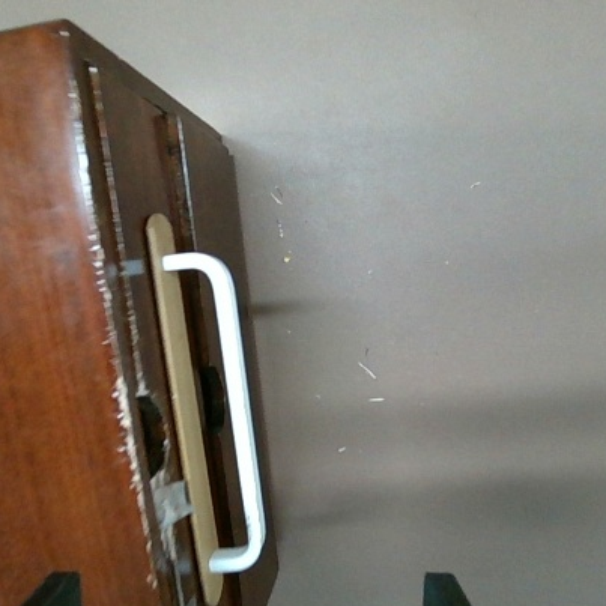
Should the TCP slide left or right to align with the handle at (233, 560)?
Hmm, left.
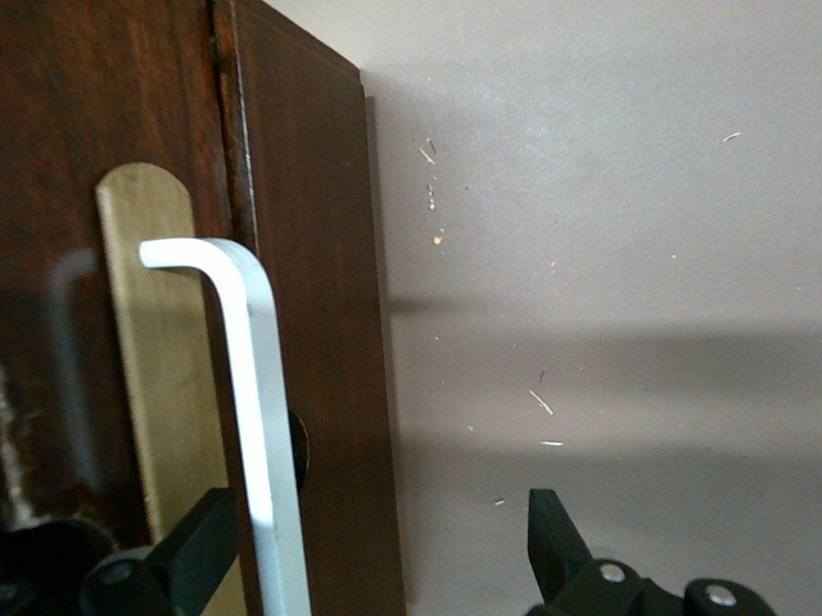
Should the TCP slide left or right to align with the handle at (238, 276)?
Hmm, left.
